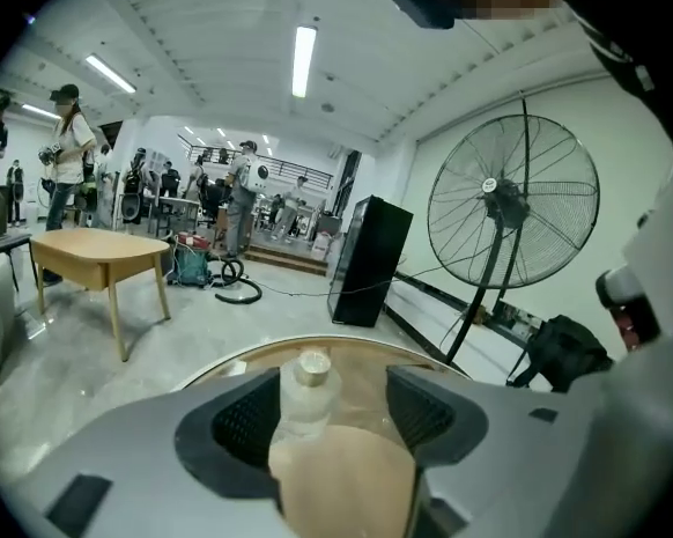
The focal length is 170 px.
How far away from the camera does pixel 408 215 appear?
1350 mm

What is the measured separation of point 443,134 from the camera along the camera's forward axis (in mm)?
1833

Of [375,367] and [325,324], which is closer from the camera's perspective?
[375,367]

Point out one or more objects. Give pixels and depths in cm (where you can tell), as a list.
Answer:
- big standing fan (510,203)
- black box (368,262): 138.8 cm
- wooden table (101,256)
- container (304,396)

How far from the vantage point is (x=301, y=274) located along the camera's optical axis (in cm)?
276.6

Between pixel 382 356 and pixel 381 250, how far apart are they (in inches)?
42.48

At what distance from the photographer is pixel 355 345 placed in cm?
40.5

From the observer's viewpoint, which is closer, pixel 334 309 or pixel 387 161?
pixel 334 309

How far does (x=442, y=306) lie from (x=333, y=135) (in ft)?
12.008

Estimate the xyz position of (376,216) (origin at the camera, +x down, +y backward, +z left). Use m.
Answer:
(-0.407, -1.313, -0.308)

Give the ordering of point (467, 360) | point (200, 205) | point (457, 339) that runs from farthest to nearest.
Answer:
point (200, 205) → point (467, 360) → point (457, 339)

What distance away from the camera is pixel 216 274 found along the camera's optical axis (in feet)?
5.400

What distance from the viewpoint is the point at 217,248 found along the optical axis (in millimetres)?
2960

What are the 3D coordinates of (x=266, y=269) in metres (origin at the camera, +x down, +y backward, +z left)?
(-0.006, -2.545, 1.062)

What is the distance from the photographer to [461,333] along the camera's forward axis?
0.678 m

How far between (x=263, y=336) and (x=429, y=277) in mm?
1761

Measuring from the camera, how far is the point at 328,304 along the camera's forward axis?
5.665ft

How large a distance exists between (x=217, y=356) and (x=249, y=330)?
310 mm
